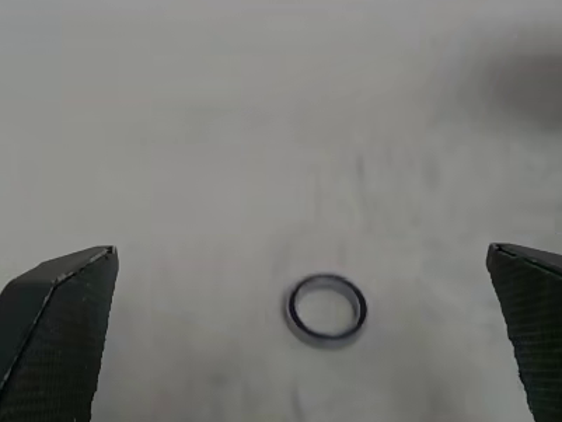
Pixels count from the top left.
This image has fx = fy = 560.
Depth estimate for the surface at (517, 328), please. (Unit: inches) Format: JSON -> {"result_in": 3.8}
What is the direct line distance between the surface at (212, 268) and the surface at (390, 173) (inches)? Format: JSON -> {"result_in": 2.5}
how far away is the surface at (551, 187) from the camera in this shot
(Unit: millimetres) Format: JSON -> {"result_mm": 169}
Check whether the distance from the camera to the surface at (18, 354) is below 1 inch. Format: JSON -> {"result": false}
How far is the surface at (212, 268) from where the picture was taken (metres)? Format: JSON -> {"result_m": 0.143}
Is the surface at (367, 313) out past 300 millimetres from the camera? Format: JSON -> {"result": false}
